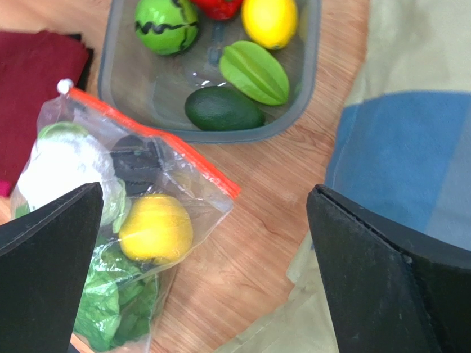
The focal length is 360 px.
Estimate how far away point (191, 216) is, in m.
0.39
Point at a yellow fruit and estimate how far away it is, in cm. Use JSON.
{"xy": [156, 228], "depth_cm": 36.3}
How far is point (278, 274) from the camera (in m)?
0.41
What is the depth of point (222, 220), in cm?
43.5
